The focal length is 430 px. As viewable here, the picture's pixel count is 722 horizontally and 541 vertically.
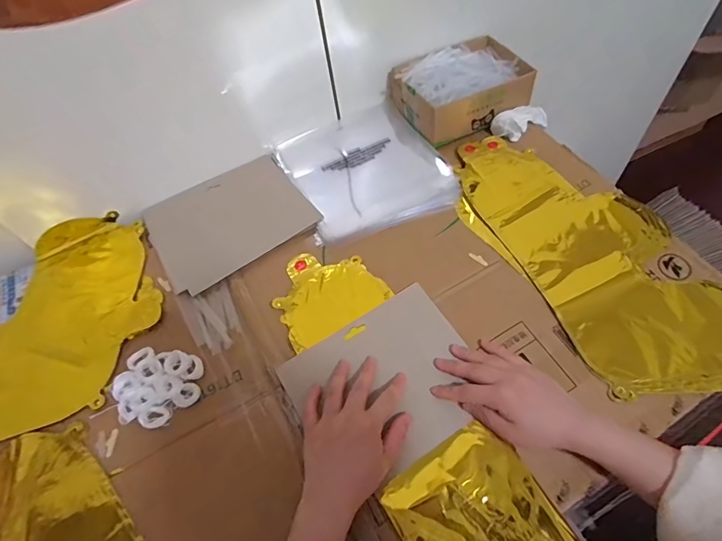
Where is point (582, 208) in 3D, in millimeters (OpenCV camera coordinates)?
(298, -83, 555)

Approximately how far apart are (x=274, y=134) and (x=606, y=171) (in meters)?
1.239

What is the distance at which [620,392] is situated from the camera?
0.434 m

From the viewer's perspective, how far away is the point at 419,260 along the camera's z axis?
21.77 inches

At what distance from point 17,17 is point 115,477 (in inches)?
17.47

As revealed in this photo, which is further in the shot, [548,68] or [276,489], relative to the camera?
[548,68]

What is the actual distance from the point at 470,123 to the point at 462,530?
526 millimetres

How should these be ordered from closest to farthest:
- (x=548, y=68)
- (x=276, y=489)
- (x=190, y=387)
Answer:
(x=276, y=489)
(x=190, y=387)
(x=548, y=68)

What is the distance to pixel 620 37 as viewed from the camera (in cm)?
108.6

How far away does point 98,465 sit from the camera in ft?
1.480

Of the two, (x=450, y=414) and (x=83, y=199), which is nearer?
(x=450, y=414)

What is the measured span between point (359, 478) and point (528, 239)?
13.68 inches

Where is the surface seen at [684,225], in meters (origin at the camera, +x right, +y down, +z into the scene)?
(0.672, -0.092, 0.838)

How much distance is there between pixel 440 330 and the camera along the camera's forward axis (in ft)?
1.602

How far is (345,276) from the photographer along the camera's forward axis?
0.537 m

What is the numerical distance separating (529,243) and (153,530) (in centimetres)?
50.7

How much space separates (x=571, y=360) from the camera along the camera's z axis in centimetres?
45.7

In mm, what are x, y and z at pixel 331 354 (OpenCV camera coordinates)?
(-31, 95, 487)

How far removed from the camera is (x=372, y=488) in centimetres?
39.1

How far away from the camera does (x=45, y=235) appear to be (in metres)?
0.607

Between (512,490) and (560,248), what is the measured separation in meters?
0.286

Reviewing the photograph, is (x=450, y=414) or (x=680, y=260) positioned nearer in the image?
(x=450, y=414)

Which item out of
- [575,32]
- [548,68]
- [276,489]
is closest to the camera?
[276,489]
